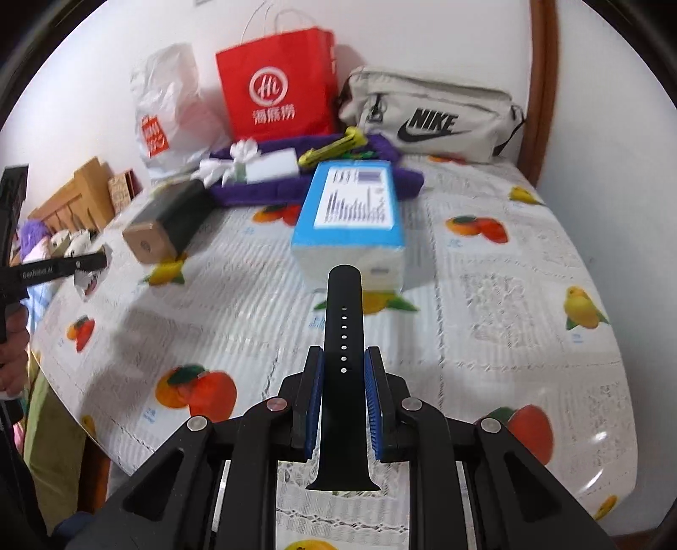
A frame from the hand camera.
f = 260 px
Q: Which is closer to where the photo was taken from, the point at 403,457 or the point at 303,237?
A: the point at 403,457
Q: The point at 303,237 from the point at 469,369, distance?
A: about 6.4 inches
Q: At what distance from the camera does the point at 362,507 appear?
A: about 4.6 inches
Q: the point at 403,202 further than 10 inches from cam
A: yep
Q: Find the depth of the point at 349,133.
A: about 13.6 inches
